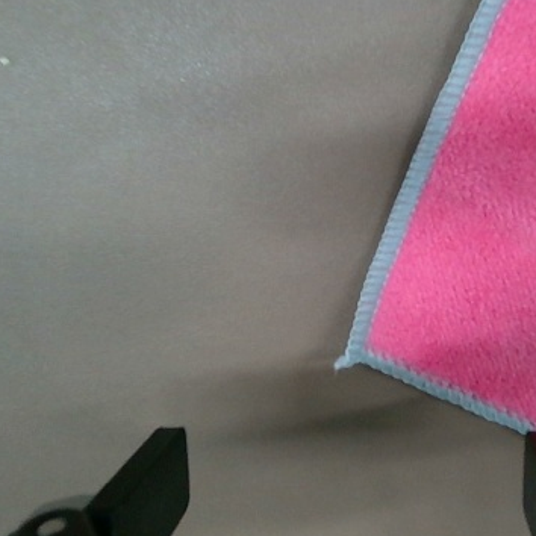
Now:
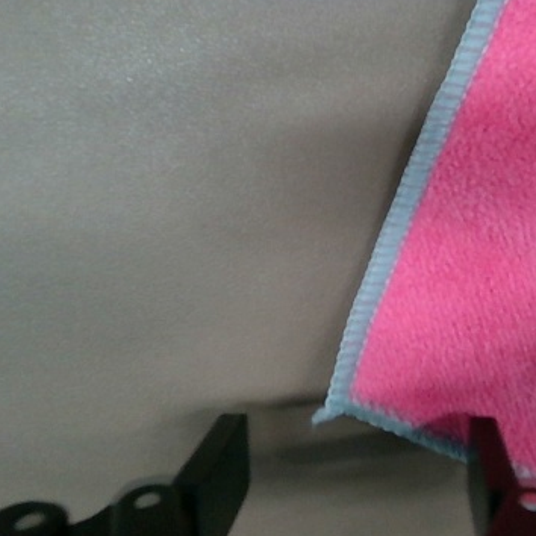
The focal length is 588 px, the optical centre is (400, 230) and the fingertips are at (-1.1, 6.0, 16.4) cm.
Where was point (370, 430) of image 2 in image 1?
[382, 377]
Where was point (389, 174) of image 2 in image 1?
[400, 160]
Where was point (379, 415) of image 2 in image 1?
[389, 364]
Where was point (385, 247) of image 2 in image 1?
[396, 221]
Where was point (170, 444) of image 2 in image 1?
[217, 402]
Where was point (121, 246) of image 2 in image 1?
[173, 220]
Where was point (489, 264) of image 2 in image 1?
[484, 236]
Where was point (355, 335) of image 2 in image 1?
[370, 296]
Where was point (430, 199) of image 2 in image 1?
[434, 180]
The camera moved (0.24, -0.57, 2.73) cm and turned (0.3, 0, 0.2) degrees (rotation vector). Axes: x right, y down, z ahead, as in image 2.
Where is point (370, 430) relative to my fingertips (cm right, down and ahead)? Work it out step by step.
In image 1: (382, 377)
Lens distortion: small
With the camera's turn undone = (382, 377) rotated by (-0.3, 0, -0.2) degrees = (382, 380)
Shift in y = 380 - 430 = -50 px
Pixels from centre = 380 - 230 = 150 px
Depth = (focal length · move down - pixels from centre · move ahead) / shift = (588 · (-0.57) - 150 · 2.73) / (-50) = (-335.16 - 409.5) / (-50) = -744.66 / (-50) = 14.9 cm
Right of the camera = (x - centre x) · depth / focal length = (370 - 400) · 14.9 / 588 = -0.8 cm
Down from the camera = (y - centre y) · depth / focal length = (430 - 230) · 14.9 / 588 = 5.1 cm
Offset = (right, down, depth) - fingertips = (-0.8, 5.1, 14.9) - (-1.1, 6.0, 16.4) = (0.3, -0.9, -1.5) cm
Between the fingers? maybe
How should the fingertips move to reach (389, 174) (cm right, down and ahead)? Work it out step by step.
In image 1: (400, 160)
Lens distortion: small, but the shift is too small to rely on once the turn is undone
Estimated depth ≈ 14.5 cm
Right of the camera = (x - centre x) · depth / focal length = (389 - 400) · 14.5 / 588 = -0.3 cm
Down from the camera = (y - centre y) · depth / focal length = (174 - 230) · 14.5 / 588 = -1.4 cm
Offset = (right, down, depth) - fingertips = (-0.3, -1.4, 14.5) - (-1.1, 6.0, 16.4) = (0.8, -7.4, -1.9) cm
Between the fingers? no
